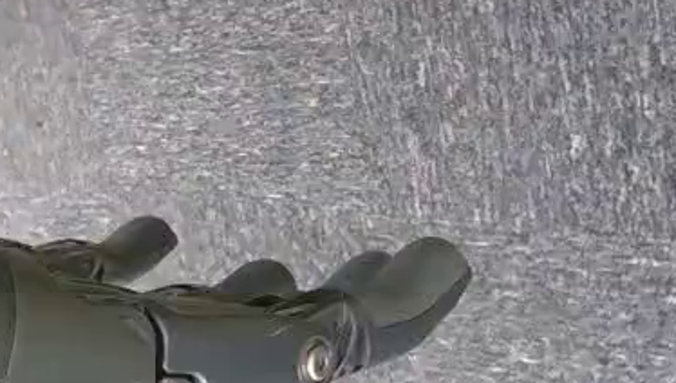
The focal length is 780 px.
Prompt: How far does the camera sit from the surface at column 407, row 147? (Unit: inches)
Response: Close to 30.2in.

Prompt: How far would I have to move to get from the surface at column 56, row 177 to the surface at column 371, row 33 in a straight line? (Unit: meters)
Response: The distance is about 0.698m.

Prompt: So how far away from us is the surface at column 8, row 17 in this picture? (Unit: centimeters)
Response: It's 119.5cm away.

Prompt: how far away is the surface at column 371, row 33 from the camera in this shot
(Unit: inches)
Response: 29.7in or so.

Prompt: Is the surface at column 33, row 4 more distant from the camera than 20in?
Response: yes

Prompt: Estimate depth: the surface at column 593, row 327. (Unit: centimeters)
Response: Roughly 69.7cm from the viewpoint.

